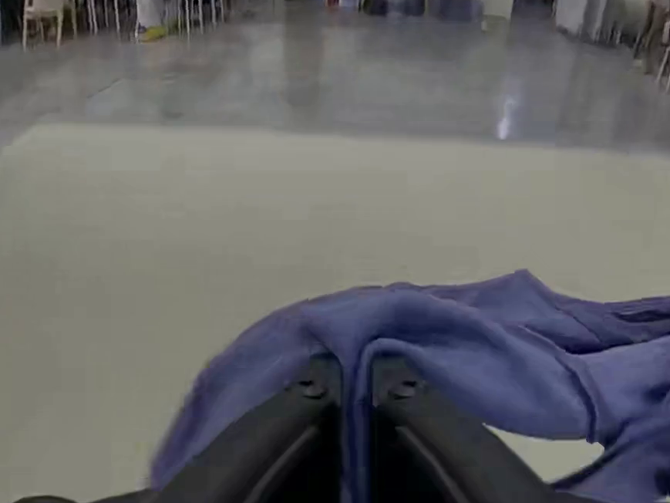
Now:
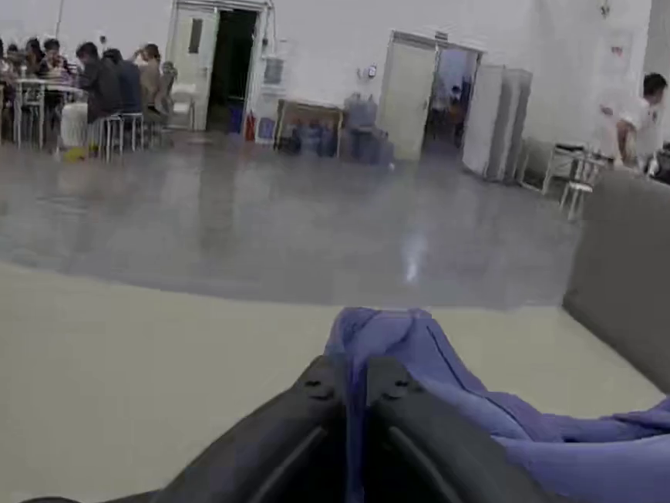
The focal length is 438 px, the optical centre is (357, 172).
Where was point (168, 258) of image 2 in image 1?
[258, 119]
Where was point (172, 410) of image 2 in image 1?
[270, 255]
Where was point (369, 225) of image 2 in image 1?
[464, 81]
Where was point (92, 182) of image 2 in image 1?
[175, 56]
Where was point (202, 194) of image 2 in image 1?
[288, 58]
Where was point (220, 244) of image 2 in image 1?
[312, 103]
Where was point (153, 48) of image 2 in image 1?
out of view
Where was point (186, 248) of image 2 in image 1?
[277, 108]
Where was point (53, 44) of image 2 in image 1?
out of view
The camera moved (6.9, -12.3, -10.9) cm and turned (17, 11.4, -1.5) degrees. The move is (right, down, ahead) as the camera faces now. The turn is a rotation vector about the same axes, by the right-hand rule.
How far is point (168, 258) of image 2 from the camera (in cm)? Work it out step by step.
In image 1: (258, 119)
Lens distortion: too large to triangulate
Depth ≈ 245.2 cm
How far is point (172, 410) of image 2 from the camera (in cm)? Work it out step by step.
In image 1: (270, 255)
Lens distortion: too large to triangulate
Depth ≈ 68.8 cm
